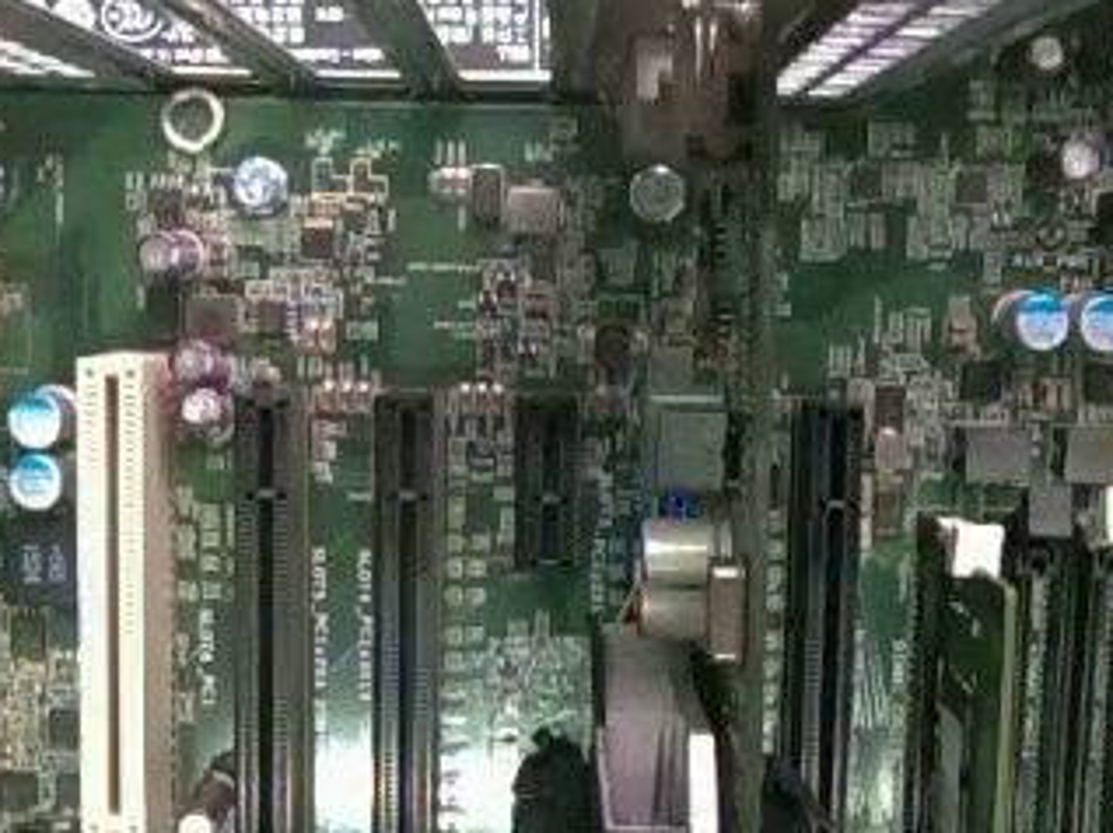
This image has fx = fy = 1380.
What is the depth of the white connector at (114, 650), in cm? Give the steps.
Actual size ≈ 1.3 cm
Edges: (80, 651), (174, 650)
Apparent size = √((174 − 80)² + (651 − 650)²) = 94 px
Depth = focal length × actual size ÷ apparent size = 1380 × 1.3 ÷ 94 = 19.1 cm
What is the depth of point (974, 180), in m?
0.204
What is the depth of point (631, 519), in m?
0.207
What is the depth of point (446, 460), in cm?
20.6
